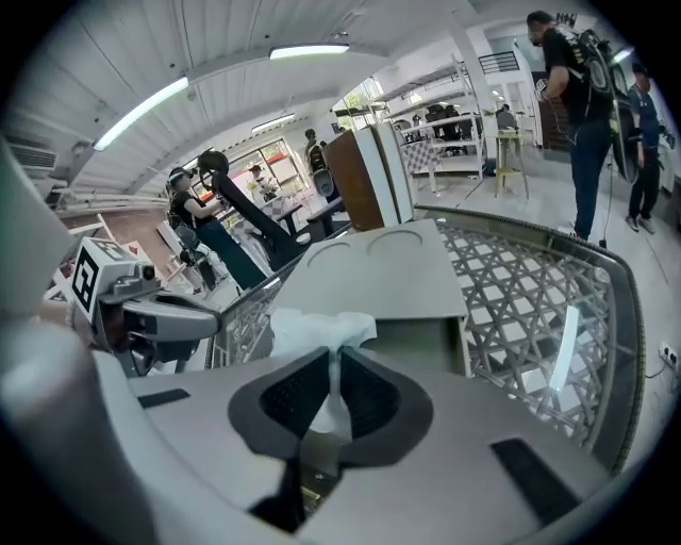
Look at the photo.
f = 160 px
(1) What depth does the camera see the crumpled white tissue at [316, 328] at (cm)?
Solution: 11.5 cm
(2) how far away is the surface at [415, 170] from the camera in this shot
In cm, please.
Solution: 172.4 cm
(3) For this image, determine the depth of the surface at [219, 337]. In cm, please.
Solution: 30.2 cm
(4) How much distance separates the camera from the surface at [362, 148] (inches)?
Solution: 9.1 in
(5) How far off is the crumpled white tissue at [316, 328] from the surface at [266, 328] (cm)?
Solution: 13.0 cm
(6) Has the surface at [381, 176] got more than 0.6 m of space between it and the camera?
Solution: no
